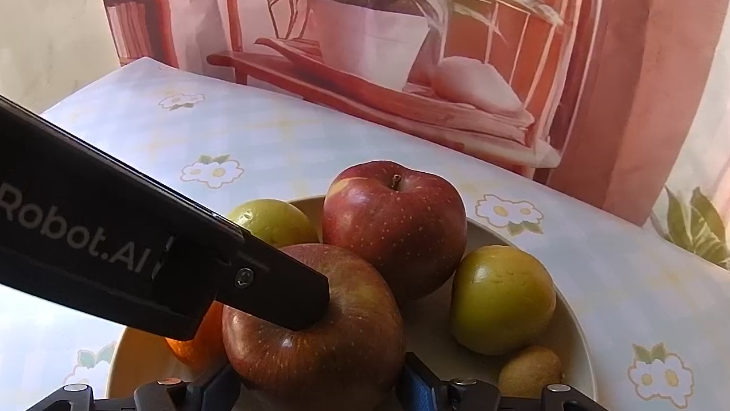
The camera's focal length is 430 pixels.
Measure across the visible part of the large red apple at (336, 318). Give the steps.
Real span ≈ 4.9 cm
Edge pixels: (262, 396), (379, 274)
Span in pixels = sqrt((379 - 262)^2 + (396 - 274)^2) = 169 px
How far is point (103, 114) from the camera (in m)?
0.383
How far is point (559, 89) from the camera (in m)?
0.312
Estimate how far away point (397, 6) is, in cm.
34.8
